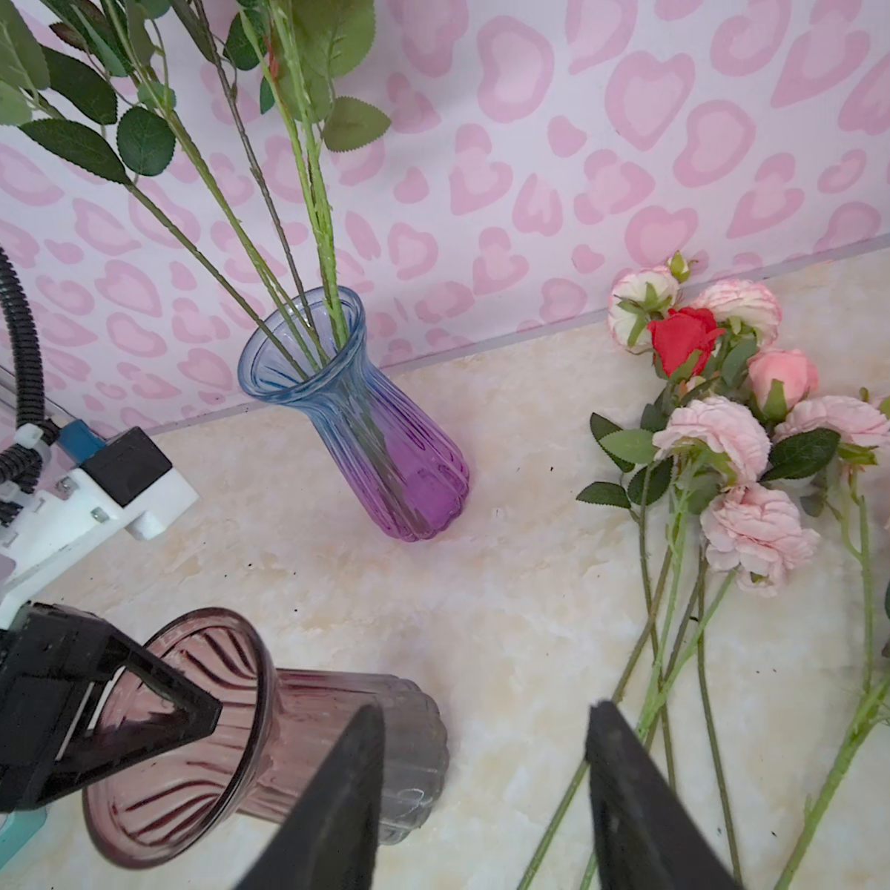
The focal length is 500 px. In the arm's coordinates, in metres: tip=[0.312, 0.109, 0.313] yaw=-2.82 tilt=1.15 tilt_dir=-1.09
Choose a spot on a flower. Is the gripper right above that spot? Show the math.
Flower: pixel (754, 532)
Going straight down, the gripper lands at: (639, 820)
Gap right in the image ~ 0.112 m
Gap up in the image ~ 0.146 m
Image right, in the arm's axes = (cos(yaw), sin(yaw)) = (cos(-2.82), sin(-2.82)) = (-0.949, -0.316)
Image up, in the arm's axes = (-sin(yaw), cos(yaw)) = (0.316, -0.949)
Move = gap right * image right + gap up * image up = 0.112 * (-0.949, -0.316) + 0.146 * (0.316, -0.949) = (-0.060, -0.174) m
Target = tip + move = (0.312, 0.109) + (-0.060, -0.174) = (0.252, -0.065) m
Distance to move = sqrt((-0.060)**2 + (-0.174)**2) = 0.184 m
Lined up (within 0.02 m)? 0.184 >= 0.02, so no
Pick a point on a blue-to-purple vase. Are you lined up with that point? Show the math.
Blue-to-purple vase: pixel (403, 465)
Going straight down, the gripper lands at: (639, 820)
Gap right in the image ~ -0.137 m
Gap up in the image ~ 0.229 m
Image right, in the arm's axes = (cos(yaw), sin(yaw)) = (cos(-2.82), sin(-2.82)) = (-0.949, -0.316)
Image up, in the arm's axes = (-sin(yaw), cos(yaw)) = (0.316, -0.949)
Move = gap right * image right + gap up * image up = -0.137 * (-0.949, -0.316) + 0.229 * (0.316, -0.949) = (0.202, -0.174) m
Target = tip + move = (0.312, 0.109) + (0.202, -0.174) = (0.514, -0.065) m
Distance to move = sqrt(0.202**2 + (-0.174)**2) = 0.267 m
Lined up (within 0.02 m)? 0.267 >= 0.02, so no
